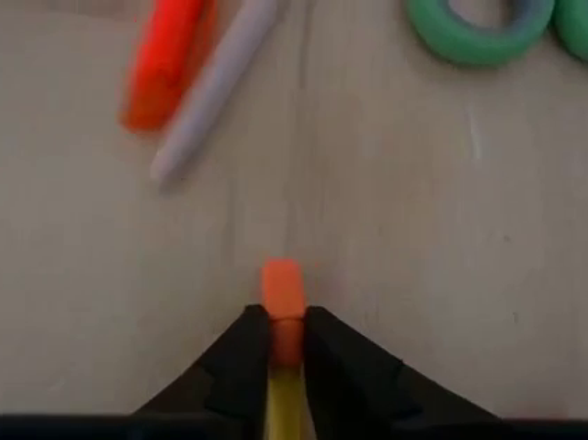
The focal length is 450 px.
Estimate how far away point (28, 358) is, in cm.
11.2
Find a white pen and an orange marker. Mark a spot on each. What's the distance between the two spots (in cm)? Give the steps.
White pen: pixel (213, 91), depth ~ 12.4 cm
Orange marker: pixel (167, 63), depth ~ 11.3 cm
Offset across the image ~ 1.1 cm
Depth offset = 12.4 - 11.3 = 1.1 cm
Straight-line distance = sqrt(offset across the image**2 + depth offset**2) = sqrt(1.1**2 + 1.1**2) = 1.6 cm
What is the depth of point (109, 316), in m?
0.11
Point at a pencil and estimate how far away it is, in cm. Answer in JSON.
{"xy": [282, 295], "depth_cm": 10.4}
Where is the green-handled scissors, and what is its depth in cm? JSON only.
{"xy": [527, 28], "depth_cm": 12.7}
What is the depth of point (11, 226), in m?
0.12
